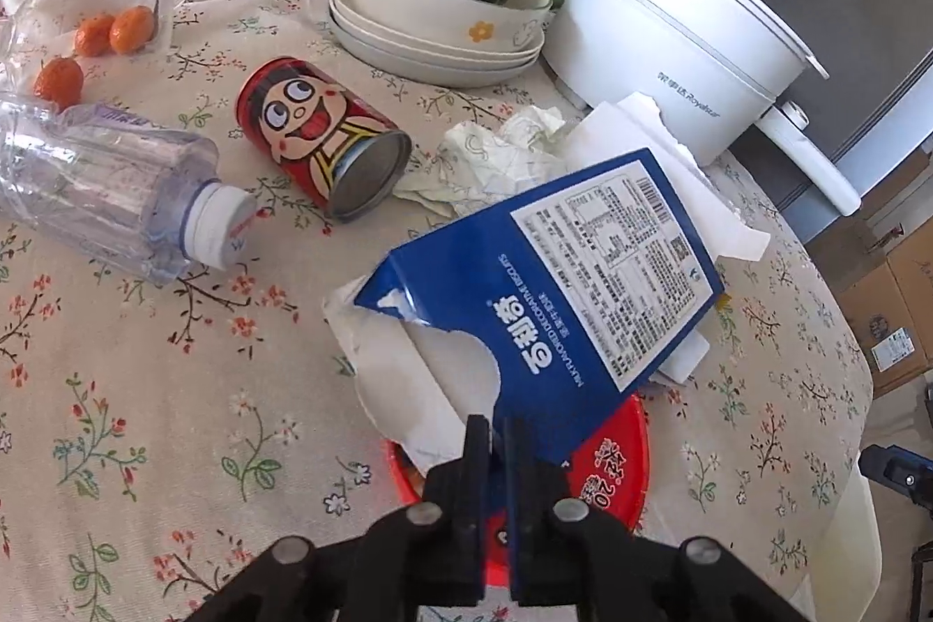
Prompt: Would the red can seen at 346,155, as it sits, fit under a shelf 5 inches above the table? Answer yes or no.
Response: yes

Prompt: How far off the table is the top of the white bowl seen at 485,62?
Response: 1.5 inches

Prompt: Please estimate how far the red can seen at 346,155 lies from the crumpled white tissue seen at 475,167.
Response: 2.5 inches

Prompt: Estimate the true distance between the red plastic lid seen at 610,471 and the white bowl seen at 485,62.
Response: 10.1 inches

